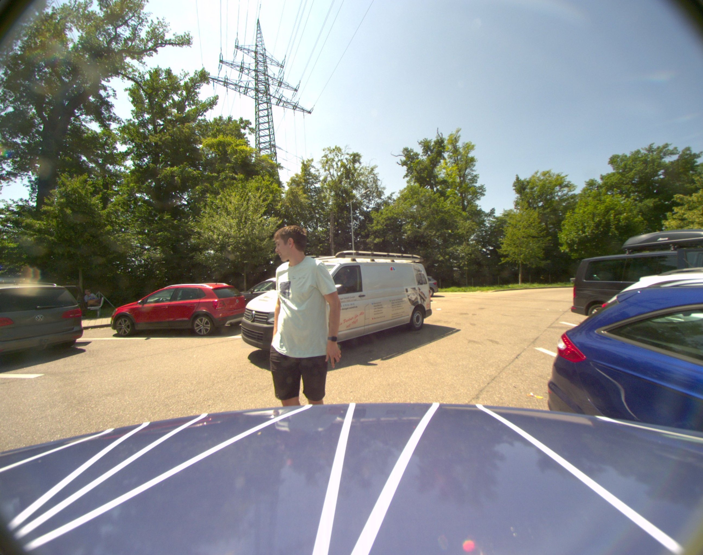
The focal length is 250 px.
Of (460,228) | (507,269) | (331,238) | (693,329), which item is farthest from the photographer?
(507,269)

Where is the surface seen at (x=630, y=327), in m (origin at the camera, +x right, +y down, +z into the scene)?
(1.73, 0.29, 1.54)

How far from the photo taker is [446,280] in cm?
3189

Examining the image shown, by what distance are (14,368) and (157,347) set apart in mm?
2319

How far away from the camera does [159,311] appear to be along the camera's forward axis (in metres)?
6.94

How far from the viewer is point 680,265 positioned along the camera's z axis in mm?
4404

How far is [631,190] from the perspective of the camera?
1786 inches

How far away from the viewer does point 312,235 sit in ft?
80.7

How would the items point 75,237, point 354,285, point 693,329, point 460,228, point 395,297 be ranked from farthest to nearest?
point 460,228 > point 75,237 > point 395,297 > point 354,285 > point 693,329

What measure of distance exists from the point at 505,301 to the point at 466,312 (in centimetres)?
497

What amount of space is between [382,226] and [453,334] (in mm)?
21482

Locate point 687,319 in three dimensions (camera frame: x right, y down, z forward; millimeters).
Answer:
(1830, 215, 1351)

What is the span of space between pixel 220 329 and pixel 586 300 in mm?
10055

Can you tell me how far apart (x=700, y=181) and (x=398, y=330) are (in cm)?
2099

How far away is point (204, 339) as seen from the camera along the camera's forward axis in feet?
22.3

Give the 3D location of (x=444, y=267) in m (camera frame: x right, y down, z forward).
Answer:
(11.21, -1.58, 30.02)

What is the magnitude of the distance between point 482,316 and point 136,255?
2344 cm

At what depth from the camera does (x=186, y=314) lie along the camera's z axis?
686 centimetres

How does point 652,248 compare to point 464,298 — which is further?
point 464,298

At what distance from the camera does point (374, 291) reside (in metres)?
5.58

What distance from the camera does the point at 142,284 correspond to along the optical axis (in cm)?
1907

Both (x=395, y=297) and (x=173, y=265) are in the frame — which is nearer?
(x=395, y=297)

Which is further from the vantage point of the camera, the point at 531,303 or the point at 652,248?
the point at 531,303
